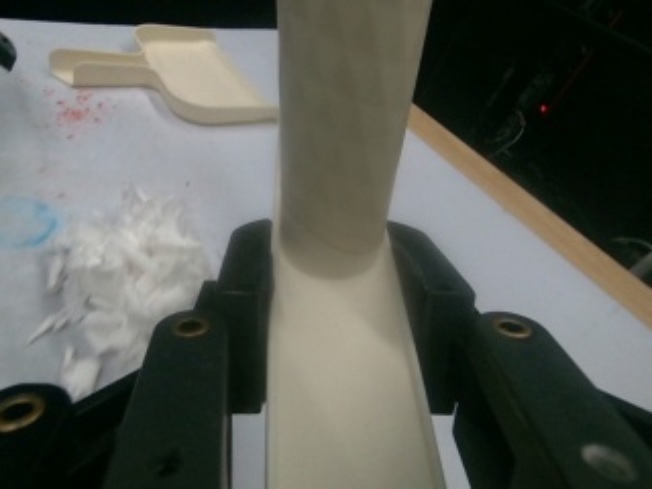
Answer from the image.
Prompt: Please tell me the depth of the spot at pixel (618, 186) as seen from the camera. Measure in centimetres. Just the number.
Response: 158.3

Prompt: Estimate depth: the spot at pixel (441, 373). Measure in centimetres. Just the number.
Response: 8.3

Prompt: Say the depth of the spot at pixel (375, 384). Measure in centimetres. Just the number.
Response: 7.7

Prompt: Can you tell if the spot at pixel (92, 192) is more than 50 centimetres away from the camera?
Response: no

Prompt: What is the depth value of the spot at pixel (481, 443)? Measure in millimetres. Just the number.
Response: 71

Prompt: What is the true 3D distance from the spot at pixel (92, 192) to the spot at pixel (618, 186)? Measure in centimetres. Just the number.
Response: 173.8

